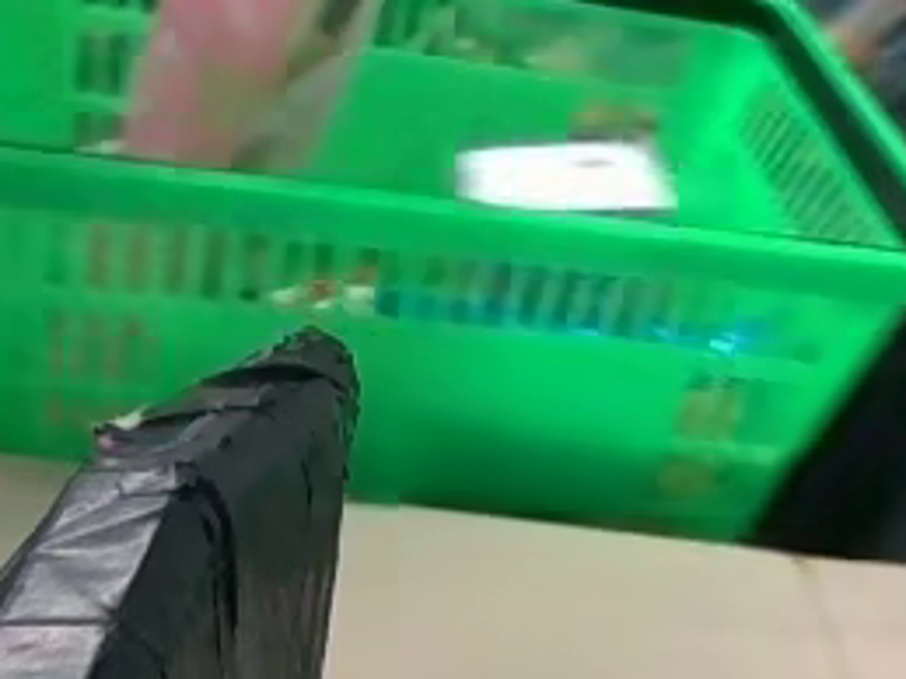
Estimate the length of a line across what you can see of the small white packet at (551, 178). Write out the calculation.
Real size ≈ 10.8 cm
Edges: (456, 178), (669, 178)
Size in pixels = 669 - 456 = 213 px
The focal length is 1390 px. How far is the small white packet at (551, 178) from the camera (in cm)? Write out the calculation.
Depth = focal length * real size / size in pixels = 1390 * 10.8 / 213 = 70.5 cm
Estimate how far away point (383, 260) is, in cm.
51.6
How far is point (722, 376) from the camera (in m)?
0.566
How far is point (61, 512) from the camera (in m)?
0.070
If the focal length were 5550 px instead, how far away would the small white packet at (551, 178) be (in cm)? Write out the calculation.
Depth = focal length * real size / size in pixels = 5550 * 10.8 / 213 = 281.4 cm
